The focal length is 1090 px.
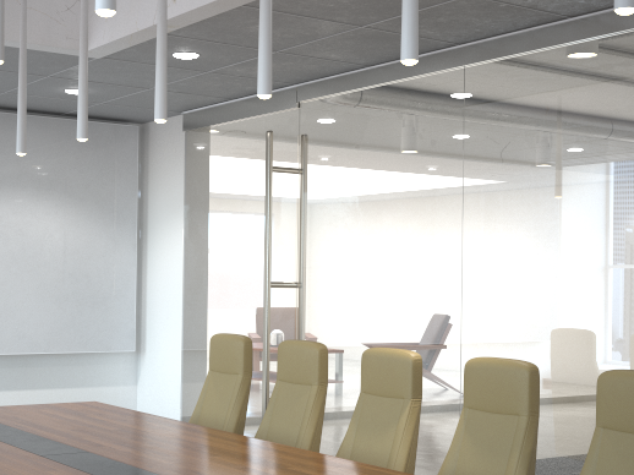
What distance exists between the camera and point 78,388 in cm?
1150

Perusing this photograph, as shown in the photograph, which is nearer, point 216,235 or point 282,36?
point 282,36

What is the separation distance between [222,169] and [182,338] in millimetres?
1834

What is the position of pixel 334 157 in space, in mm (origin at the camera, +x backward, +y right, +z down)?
(-9232, 144, -675)

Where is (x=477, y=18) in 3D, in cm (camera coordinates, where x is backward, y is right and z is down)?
(-728, 105, -143)

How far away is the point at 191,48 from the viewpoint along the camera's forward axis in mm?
8144

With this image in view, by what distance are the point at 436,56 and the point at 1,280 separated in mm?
5119

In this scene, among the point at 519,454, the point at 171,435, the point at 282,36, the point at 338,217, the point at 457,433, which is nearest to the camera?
the point at 519,454

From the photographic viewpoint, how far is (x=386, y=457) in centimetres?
577

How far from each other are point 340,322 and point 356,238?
72 cm

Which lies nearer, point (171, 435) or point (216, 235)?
point (171, 435)

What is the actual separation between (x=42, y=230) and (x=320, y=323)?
3465mm

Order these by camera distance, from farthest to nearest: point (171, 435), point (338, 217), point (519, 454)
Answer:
1. point (338, 217)
2. point (171, 435)
3. point (519, 454)

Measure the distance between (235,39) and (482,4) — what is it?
1877mm

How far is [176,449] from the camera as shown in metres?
5.46

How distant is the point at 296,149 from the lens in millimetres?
9662

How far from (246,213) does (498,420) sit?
533cm

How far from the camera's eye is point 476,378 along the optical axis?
5400 mm

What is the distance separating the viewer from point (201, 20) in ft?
23.7

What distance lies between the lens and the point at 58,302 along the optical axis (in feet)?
36.6

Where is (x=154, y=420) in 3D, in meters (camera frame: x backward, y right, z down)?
(-6.58, -0.99, 1.12)

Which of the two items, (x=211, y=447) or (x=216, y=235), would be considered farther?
(x=216, y=235)

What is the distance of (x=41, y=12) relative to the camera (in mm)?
7957
